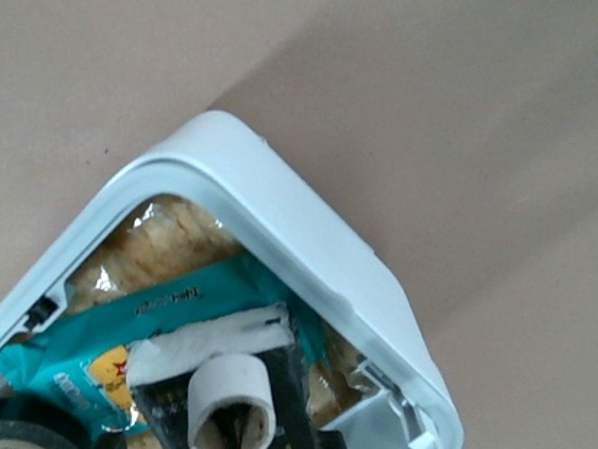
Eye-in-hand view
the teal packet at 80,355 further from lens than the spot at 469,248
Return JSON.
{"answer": false}
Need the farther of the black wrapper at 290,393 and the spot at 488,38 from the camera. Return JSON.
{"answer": "spot at 488,38"}
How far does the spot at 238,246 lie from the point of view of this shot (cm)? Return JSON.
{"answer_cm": 20.8}
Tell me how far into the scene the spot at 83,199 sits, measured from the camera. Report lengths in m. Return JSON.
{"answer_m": 0.288}
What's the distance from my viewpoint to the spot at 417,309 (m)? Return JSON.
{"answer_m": 0.309}
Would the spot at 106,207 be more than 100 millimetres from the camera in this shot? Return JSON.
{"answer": true}
